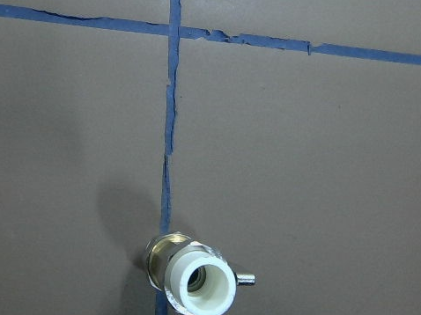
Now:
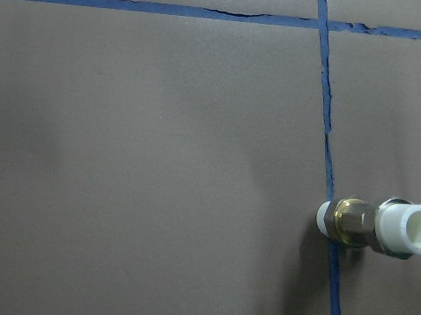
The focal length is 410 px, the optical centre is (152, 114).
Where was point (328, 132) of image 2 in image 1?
[169, 154]
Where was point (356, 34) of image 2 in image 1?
[212, 43]
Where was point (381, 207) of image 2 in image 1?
[177, 254]
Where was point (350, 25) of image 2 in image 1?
[207, 31]
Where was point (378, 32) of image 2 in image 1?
[239, 40]
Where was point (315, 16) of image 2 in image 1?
[165, 21]
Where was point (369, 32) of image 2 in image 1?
[229, 40]
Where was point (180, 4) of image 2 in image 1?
[2, 4]
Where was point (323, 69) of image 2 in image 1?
[169, 81]
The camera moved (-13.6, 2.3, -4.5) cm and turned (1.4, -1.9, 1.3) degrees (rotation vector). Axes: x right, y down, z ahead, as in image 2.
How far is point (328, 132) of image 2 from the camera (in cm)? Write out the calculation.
Same point in image 1: (169, 154)
Lens distortion: small
With the camera's turn undone = (169, 154) rotated by (-1.4, 1.9, -1.3) degrees = (184, 164)
Shift in x = 184 - 328 = -144 px
Pixels from centre = 184 - 152 = 32 px
Depth = (focal length · move right - pixels from centre · move ahead) / shift = (410 · (-13.6) - 32 · (-4.5)) / (-144) = (-5576 - (-144)) / (-144) = -5432 / (-144) = 37.7 cm
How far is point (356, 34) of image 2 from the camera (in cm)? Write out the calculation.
Same point in image 1: (212, 43)
Lens distortion: small
With the camera's turn undone = (212, 43) rotated by (-1.4, 1.9, -1.3) degrees = (224, 51)
Shift in x = 224 - 356 = -132 px
Pixels from centre = 224 - 152 = 72 px
Depth = (focal length · move right - pixels from centre · move ahead) / shift = (410 · (-13.6) - 72 · (-4.5)) / (-132) = (-5576 - (-324)) / (-132) = -5252 / (-132) = 39.8 cm
